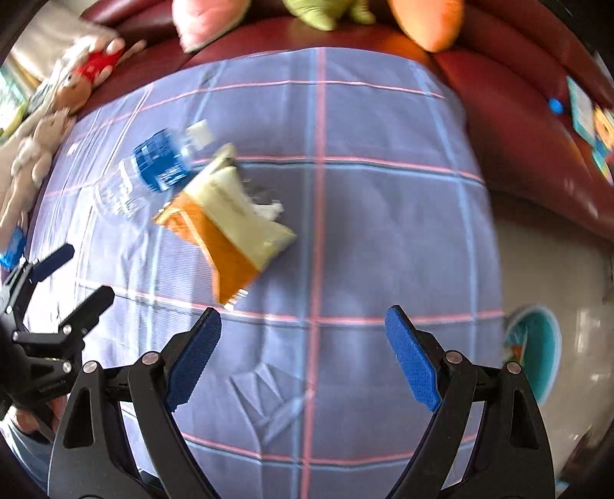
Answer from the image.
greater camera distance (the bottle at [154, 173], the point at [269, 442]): the bottle at [154, 173]
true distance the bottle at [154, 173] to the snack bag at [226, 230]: 4.5 in
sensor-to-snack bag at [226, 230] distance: 7.0 in
